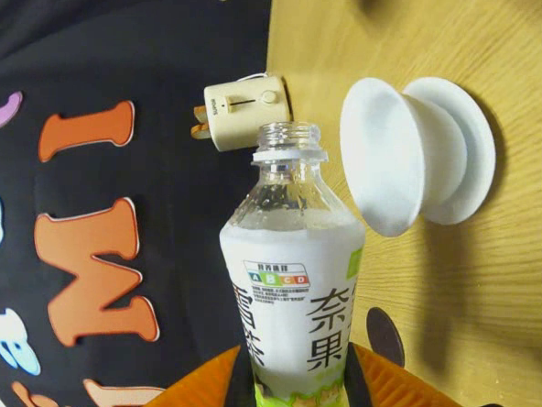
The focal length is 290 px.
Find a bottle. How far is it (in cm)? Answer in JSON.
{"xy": [294, 234], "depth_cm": 8.9}
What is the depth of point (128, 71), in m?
0.559
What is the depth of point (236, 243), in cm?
9.4
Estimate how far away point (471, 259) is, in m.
0.139
